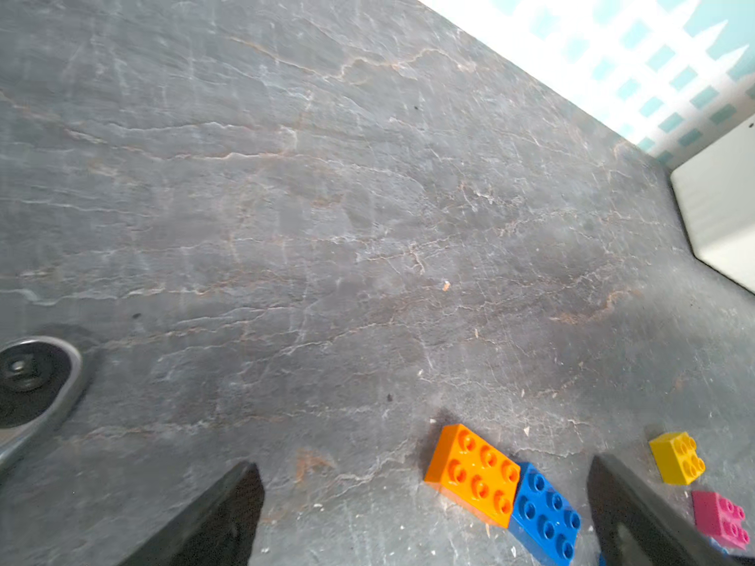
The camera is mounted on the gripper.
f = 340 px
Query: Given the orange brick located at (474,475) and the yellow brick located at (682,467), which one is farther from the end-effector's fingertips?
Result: yellow brick
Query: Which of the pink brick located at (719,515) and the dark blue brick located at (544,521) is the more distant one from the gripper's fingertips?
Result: pink brick
